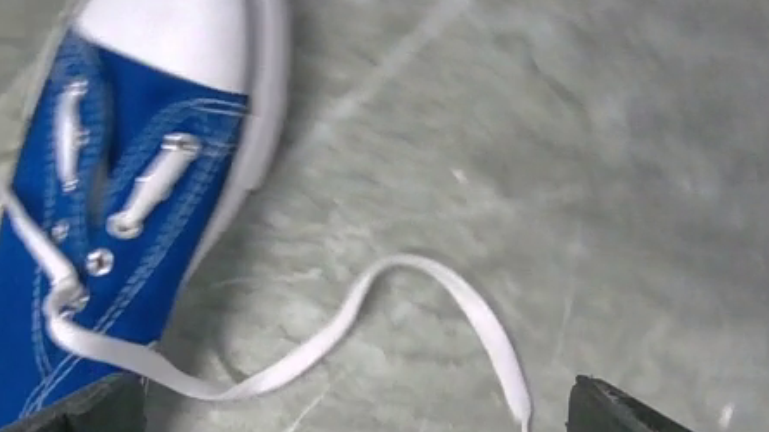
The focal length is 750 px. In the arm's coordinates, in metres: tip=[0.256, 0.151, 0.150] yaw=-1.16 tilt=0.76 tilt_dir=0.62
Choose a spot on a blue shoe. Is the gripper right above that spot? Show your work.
Blue shoe: at (158, 111)
Spot straight below the gripper: (443, 295)
Offset right in the picture ≈ -0.093 m
Offset up in the picture ≈ 0.067 m
Picture right, in the arm's axes = (cos(yaw), sin(yaw)) = (cos(-1.16), sin(-1.16)) = (0.399, -0.917)
Picture up, in the arm's axes = (-sin(yaw), cos(yaw)) = (0.917, 0.399)
Move = offset right · picture right + offset up · picture up = -0.093 · (0.399, -0.917) + 0.067 · (0.917, 0.399) = (0.024, 0.112) m
Goal = tip + move = (0.256, 0.151) + (0.024, 0.112) = (0.280, 0.263) m
Length of the move = √(0.024² + 0.112²) = 0.115 m
Lined up (within 0.02 m)? 0.115 ≥ 0.02, so no
